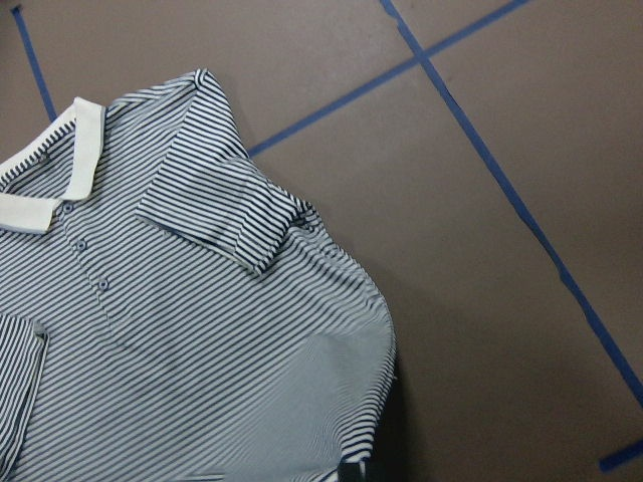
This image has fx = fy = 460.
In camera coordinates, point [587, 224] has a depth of 418 mm.
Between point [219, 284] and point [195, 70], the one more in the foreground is point [219, 284].
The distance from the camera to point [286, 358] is 427 mm.
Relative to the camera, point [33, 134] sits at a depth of 554 mm.
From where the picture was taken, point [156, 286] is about 466 mm away.
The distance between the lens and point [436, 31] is 486 mm.
